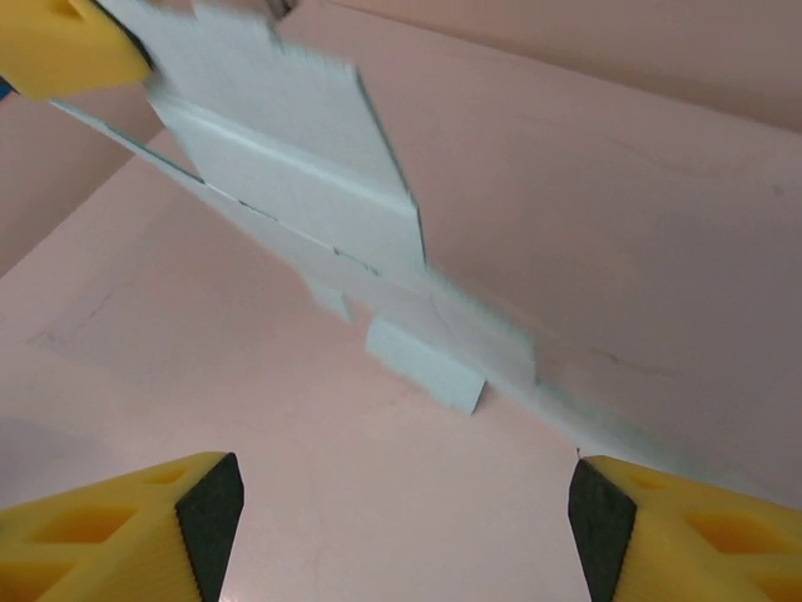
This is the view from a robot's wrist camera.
Q1. To grab the sheet near (x=288, y=163), do I steer left or right?
A1. left

Q2. How far forward, along the gripper's axis, is the sheet near (x=288, y=163) from the tips of the jaws? (in metres)
A2. 0.062

